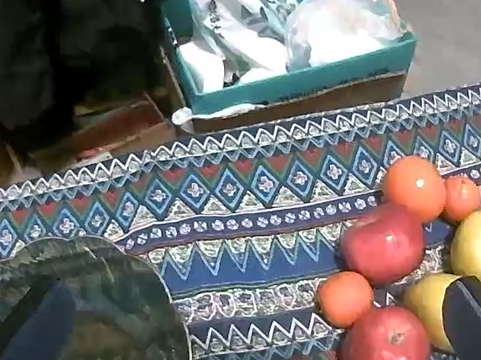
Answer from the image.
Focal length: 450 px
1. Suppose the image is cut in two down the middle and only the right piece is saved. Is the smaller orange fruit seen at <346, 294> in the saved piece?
yes
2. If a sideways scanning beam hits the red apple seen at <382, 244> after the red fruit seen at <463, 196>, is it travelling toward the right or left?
left
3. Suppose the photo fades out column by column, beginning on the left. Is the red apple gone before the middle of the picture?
no
